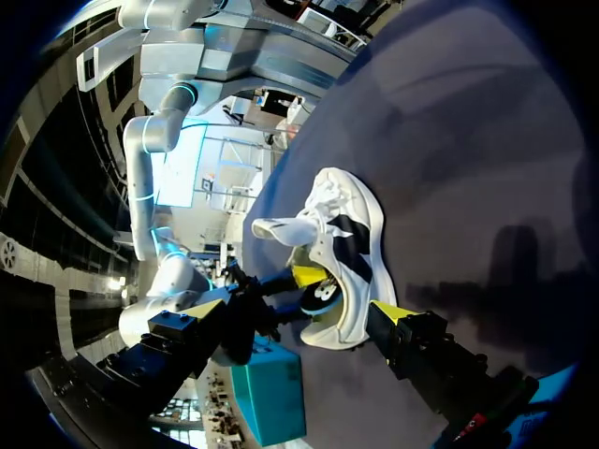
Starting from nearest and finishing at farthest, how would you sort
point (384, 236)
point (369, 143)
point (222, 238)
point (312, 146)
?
point (384, 236) < point (369, 143) < point (312, 146) < point (222, 238)

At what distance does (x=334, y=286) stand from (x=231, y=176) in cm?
401.2

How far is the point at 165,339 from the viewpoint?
58 millimetres

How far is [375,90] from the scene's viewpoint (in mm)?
281

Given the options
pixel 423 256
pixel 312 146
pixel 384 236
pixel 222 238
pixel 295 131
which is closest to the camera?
pixel 423 256

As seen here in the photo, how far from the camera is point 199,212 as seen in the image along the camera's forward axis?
17.063 feet

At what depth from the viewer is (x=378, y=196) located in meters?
0.281

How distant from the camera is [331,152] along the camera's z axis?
0.404 meters

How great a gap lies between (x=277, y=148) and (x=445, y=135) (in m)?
3.162

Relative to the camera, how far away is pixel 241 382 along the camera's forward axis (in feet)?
2.022

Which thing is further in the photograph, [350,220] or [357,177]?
[357,177]

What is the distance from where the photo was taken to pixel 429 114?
0.193 meters

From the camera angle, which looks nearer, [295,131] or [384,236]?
[384,236]

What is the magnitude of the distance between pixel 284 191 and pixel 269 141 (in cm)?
319.4

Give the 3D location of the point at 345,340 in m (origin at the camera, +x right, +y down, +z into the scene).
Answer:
(0.056, 0.131, 0.201)

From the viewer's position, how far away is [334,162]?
0.392 meters

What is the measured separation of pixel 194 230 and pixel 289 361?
236.50 inches

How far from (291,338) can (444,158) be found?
526mm

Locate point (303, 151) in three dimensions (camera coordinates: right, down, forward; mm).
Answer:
(16, -219, 526)

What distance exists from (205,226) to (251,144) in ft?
11.327

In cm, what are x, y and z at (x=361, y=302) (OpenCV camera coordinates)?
(7.4, 8.5, 21.0)

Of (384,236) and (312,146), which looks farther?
(312,146)

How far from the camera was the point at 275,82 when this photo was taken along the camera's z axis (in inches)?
27.06
